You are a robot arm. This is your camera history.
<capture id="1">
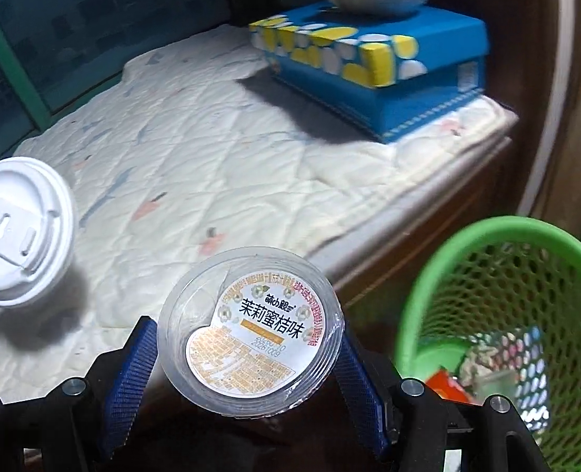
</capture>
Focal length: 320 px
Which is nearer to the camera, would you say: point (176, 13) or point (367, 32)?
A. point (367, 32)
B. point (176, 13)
A

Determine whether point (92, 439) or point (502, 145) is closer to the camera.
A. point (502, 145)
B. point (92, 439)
B

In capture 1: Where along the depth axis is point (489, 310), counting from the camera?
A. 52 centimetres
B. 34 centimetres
B

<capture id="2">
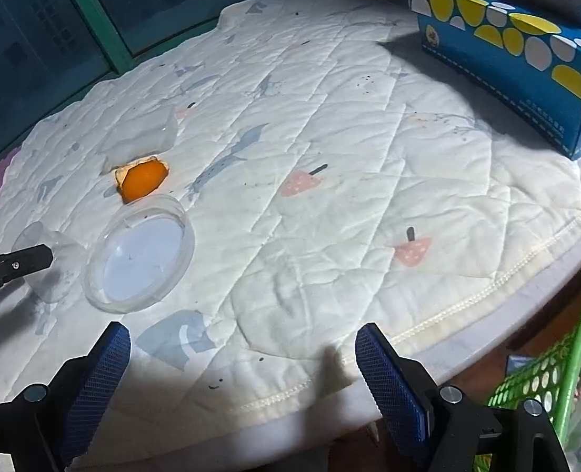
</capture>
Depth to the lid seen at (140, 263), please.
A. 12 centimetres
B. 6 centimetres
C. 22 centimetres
C

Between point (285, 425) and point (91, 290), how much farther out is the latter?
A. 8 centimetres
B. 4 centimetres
A

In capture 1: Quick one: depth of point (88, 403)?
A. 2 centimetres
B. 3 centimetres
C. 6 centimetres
C

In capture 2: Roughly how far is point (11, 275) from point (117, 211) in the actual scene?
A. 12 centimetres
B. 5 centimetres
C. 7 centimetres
A

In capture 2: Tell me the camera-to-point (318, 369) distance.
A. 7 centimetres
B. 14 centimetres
B

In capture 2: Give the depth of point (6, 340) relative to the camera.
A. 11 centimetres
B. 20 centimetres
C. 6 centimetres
B

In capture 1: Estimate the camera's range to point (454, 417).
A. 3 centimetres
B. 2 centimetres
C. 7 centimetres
C

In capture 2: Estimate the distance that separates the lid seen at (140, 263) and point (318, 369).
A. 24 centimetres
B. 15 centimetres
B

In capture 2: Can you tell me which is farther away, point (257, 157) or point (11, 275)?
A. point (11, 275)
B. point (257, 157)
B

